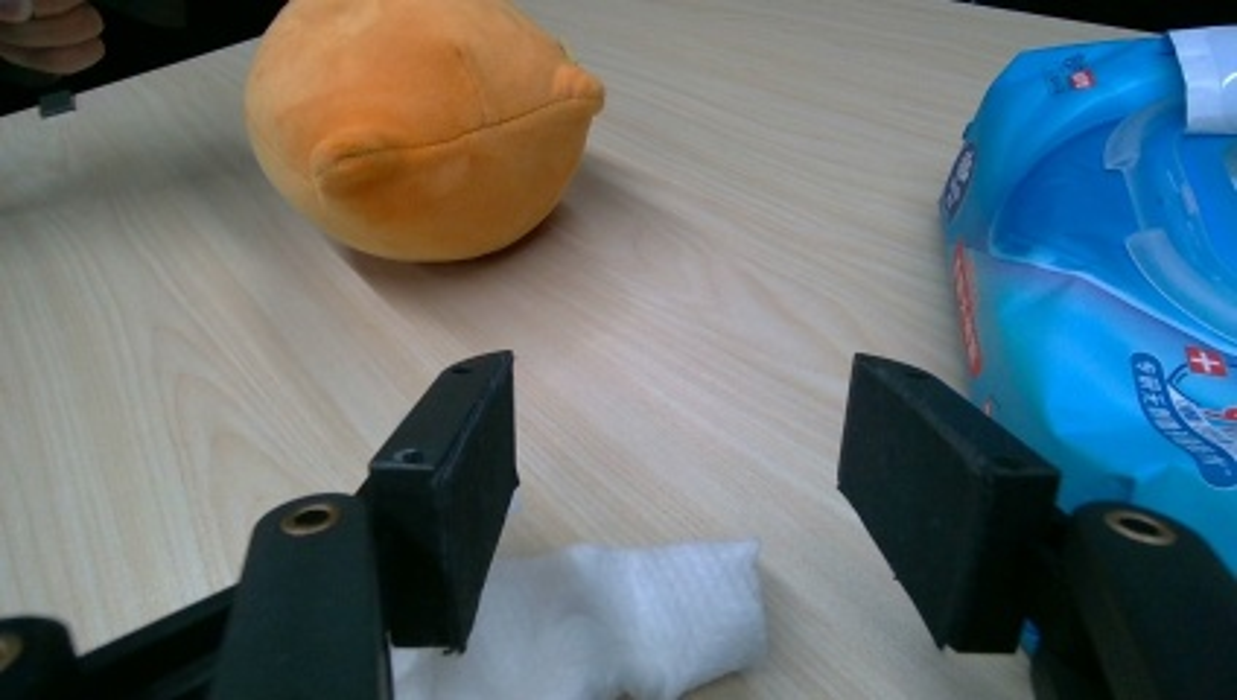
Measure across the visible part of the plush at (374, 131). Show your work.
True size ≈ 12.2 cm
Edge pixels: (249, 131), (587, 131)
Size in pixels = 587 - 249 = 338 px
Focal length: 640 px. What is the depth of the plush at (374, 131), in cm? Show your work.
Distance from the camera = focal length * true size / size in pixels = 640 * 12.2 / 338 = 23.1 cm
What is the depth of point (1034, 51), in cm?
22.5
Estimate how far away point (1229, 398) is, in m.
0.12
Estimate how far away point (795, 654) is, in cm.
15.1
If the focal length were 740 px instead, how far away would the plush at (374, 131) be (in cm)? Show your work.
Distance from the camera = focal length * true size / size in pixels = 740 * 12.2 / 338 = 26.7 cm
